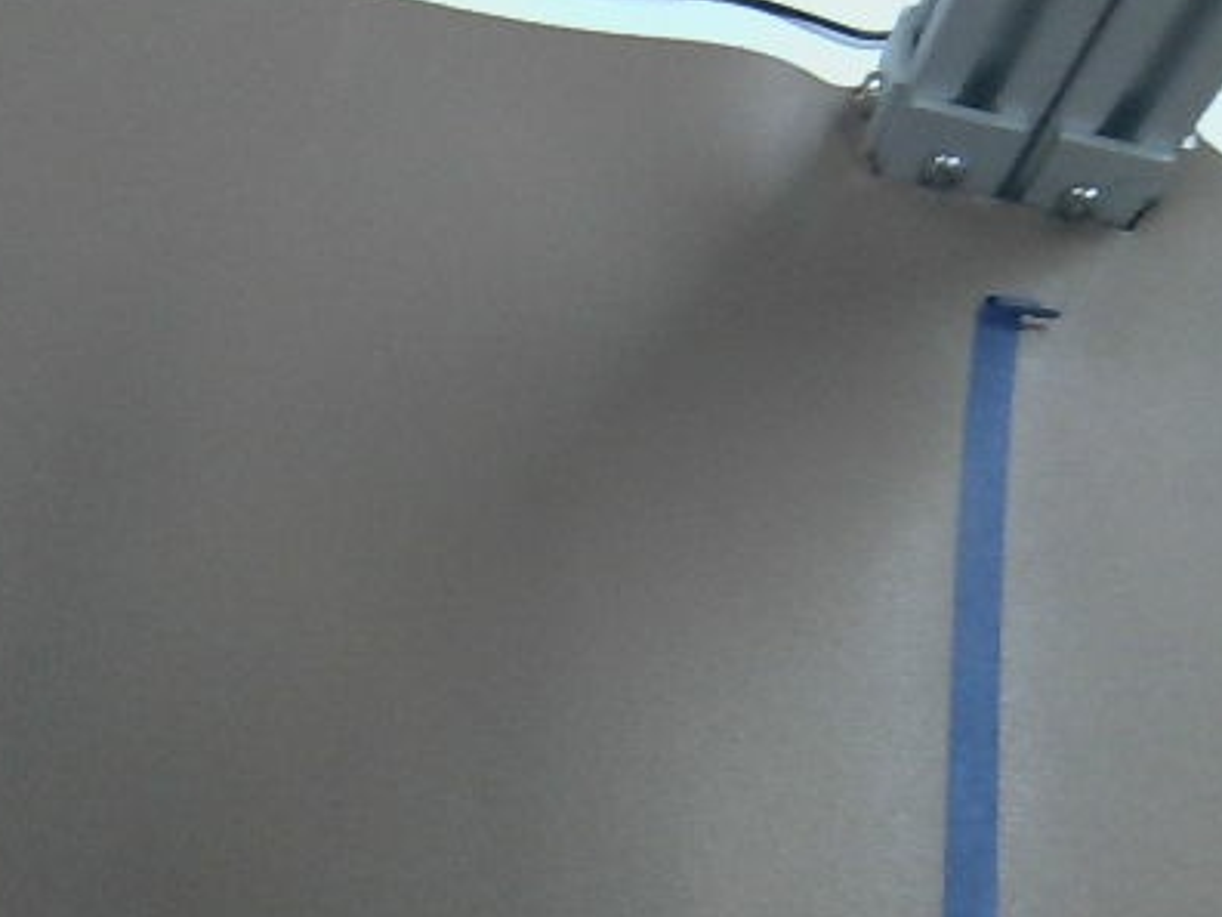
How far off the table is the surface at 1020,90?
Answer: 0.037 m
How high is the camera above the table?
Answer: 0.243 m
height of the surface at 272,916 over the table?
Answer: 0.000 m
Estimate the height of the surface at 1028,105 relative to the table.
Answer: 0.033 m
